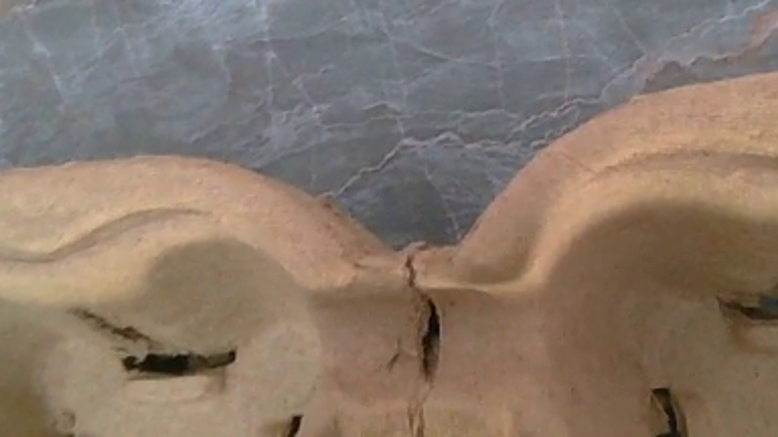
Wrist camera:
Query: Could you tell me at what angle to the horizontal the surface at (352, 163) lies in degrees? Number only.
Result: 0
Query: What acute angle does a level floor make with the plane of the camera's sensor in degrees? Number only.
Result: 20
